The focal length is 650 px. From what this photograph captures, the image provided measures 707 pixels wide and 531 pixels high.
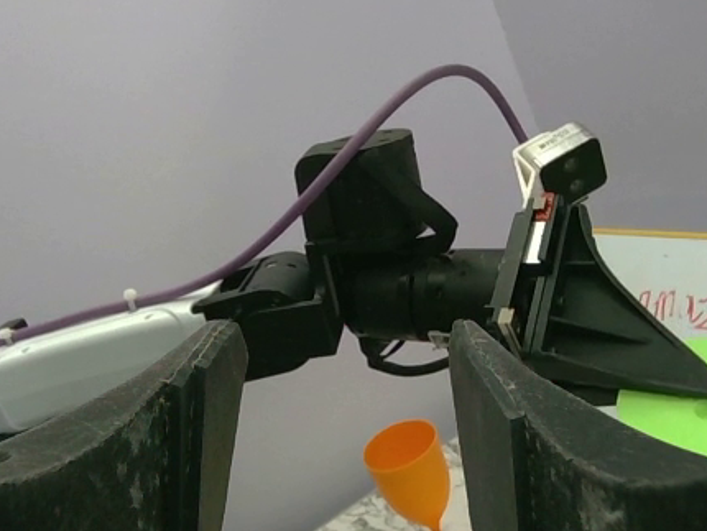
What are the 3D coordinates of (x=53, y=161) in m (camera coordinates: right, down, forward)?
(-0.337, -0.116, 0.725)

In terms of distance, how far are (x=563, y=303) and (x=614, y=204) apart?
0.68 metres

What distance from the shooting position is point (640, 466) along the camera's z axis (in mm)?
66

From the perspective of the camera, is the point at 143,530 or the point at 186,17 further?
the point at 186,17

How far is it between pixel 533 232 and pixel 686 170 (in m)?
0.57

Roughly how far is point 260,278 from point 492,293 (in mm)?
141

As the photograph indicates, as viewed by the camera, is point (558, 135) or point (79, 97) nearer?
point (558, 135)

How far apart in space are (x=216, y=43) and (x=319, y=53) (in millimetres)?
135

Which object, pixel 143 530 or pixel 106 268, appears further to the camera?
pixel 106 268

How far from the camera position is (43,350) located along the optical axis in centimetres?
41.2

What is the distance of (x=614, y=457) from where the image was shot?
0.228ft

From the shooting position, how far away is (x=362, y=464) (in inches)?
37.05

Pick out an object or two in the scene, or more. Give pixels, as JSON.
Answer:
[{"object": "orange glass", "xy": [416, 487]}]

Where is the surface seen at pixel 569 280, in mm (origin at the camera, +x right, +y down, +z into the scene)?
(114, 8, 337)

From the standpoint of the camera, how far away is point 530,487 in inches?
2.89

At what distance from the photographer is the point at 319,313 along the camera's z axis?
0.37m

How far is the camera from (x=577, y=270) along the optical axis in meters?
0.34

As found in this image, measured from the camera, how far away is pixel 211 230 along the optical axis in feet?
2.65
